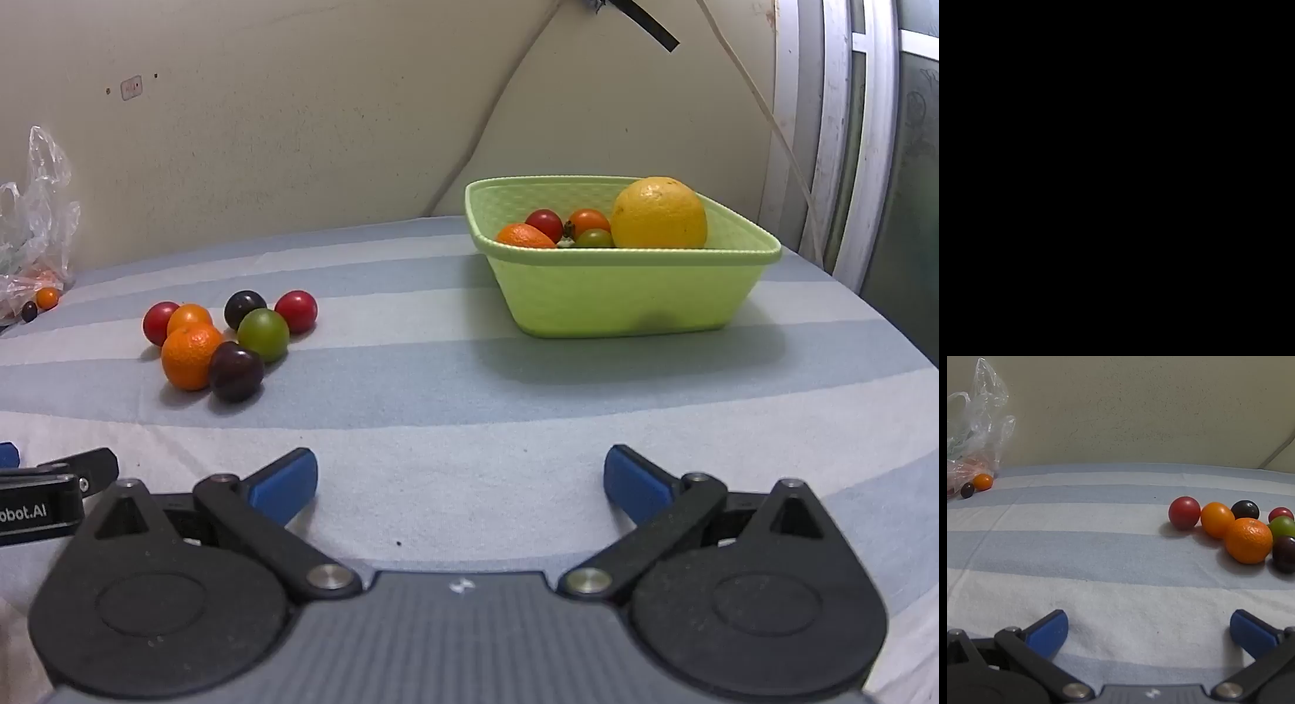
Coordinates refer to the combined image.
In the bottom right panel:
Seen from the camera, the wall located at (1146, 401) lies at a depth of 39 centimeters.
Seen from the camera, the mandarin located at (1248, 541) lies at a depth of 18 centimeters.
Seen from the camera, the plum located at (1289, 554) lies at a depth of 16 centimeters.
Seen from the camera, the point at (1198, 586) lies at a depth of 17 centimeters.
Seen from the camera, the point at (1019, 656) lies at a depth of 8 centimeters.
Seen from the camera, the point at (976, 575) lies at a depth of 20 centimeters.
